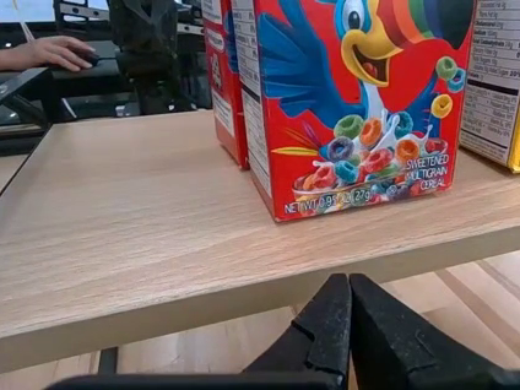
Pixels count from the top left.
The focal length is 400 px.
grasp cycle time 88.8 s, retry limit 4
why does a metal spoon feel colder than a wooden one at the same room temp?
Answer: Metal conducts heat away from your hand faster than wood does.
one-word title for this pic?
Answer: Cereal
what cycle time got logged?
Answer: 88.8 s
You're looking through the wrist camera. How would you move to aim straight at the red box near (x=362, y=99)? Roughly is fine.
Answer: Translate 1 centimetre right and 5 centimetres up.
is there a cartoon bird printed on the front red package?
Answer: Yes, a blue cartoon bird is printed on it.
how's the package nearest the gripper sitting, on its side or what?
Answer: Standing upright
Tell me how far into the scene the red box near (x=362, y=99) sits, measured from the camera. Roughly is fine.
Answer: 13 centimetres or so.
